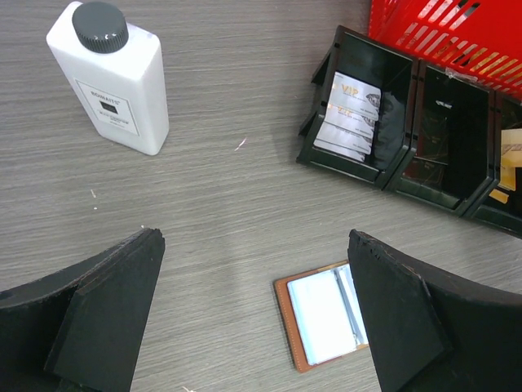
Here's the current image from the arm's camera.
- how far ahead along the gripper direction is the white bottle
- About 14.9 cm along the axis.
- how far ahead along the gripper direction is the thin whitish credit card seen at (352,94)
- About 33.1 cm along the axis.
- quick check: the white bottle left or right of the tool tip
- Left, I think.
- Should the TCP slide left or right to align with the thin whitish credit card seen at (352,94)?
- For the thin whitish credit card seen at (352,94), it's right.
